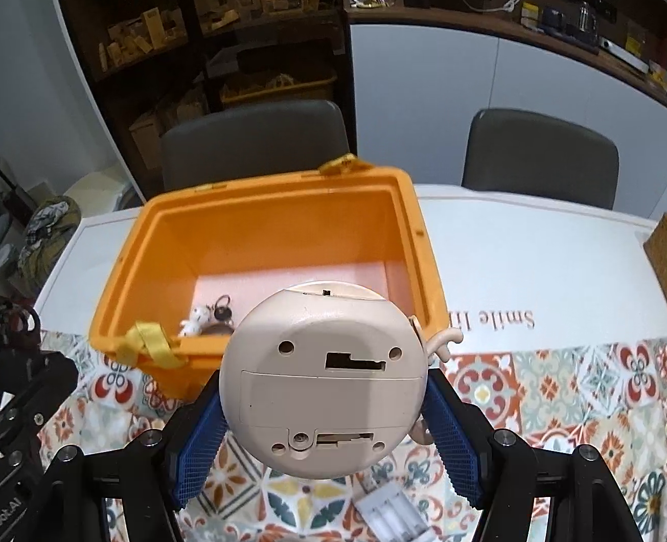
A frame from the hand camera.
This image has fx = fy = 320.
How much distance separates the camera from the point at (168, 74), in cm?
102.6cm

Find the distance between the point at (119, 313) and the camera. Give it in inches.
9.6in

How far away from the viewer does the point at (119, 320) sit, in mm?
240mm

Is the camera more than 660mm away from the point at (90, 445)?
no

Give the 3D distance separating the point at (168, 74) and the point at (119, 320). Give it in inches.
50.9in

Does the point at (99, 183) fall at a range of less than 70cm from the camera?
no

